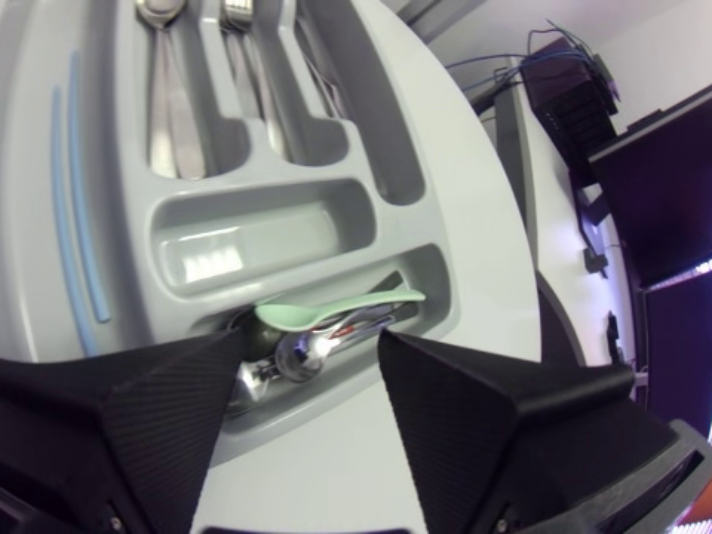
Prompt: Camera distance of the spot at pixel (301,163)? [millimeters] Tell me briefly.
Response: It's 217 mm away.

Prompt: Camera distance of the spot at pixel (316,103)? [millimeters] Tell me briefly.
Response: It's 216 mm away.

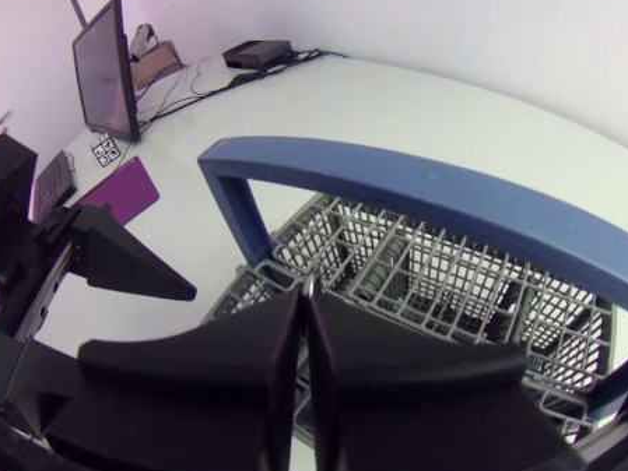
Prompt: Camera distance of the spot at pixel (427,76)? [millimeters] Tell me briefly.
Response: It's 574 mm away.

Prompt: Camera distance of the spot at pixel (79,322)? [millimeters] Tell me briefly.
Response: It's 356 mm away.

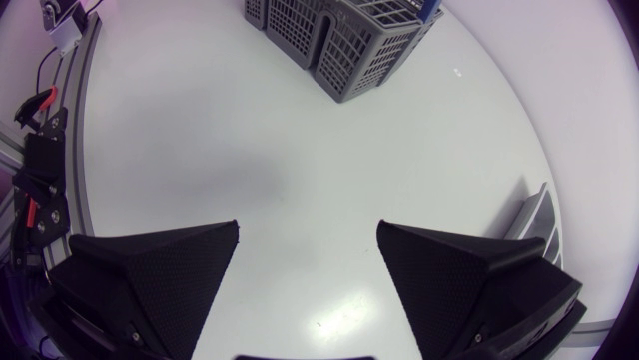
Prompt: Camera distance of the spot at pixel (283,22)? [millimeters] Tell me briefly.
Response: It's 225 mm away.

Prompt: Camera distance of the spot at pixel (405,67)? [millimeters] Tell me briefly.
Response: It's 308 mm away.

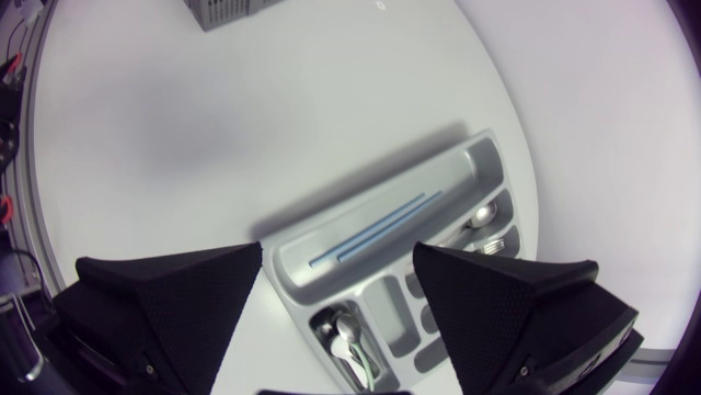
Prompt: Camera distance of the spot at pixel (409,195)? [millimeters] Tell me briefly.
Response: It's 321 mm away.

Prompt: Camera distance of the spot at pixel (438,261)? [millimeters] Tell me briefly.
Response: It's 82 mm away.

